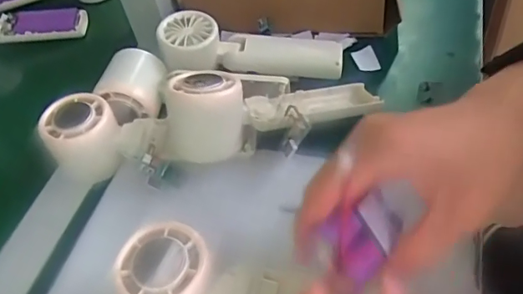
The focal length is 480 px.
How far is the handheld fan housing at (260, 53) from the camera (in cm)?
42.9
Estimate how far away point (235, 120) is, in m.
0.337
